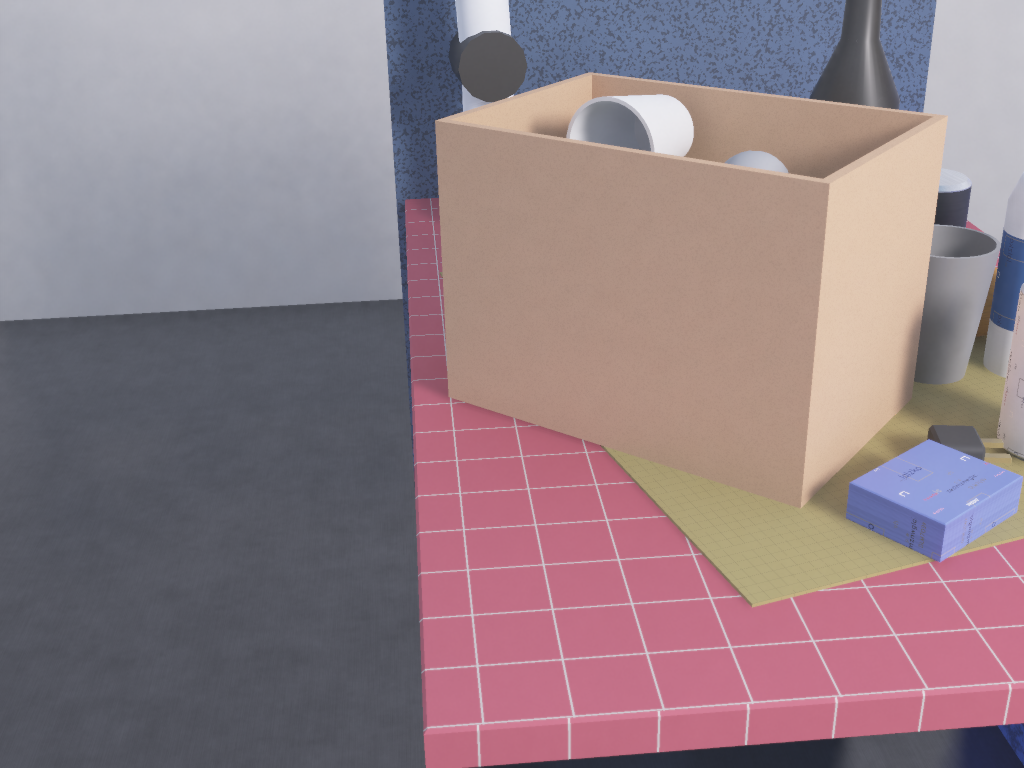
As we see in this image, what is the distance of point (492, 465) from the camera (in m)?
0.883

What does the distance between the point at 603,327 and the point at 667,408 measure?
0.235 feet

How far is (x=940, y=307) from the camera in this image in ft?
3.106

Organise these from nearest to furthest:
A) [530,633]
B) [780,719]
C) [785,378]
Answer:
1. [780,719]
2. [530,633]
3. [785,378]

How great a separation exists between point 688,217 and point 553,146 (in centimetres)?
10.9

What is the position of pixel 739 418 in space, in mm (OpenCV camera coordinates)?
(151, 23, 820)

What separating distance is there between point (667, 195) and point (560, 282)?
11.3 centimetres

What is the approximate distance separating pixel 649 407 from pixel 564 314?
3.52 inches

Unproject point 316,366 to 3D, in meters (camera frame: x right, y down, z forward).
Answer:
(-0.472, -0.042, 2.991)

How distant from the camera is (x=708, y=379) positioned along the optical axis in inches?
32.43

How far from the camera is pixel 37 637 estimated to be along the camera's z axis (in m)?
2.035

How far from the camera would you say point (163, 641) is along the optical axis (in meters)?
2.018

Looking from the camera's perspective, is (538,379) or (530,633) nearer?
(530,633)

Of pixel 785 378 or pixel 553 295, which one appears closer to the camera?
pixel 785 378

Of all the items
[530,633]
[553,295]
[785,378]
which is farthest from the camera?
[553,295]

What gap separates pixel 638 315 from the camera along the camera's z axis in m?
0.840

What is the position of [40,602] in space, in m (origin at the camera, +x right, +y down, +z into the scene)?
(-0.809, 0.375, 2.125)

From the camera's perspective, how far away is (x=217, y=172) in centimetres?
319.0

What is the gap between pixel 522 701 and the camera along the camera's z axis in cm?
65.1

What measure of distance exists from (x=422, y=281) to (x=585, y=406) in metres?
0.375

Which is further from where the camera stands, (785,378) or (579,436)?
(579,436)

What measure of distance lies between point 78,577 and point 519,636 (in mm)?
1689

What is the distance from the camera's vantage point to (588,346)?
2.874 feet
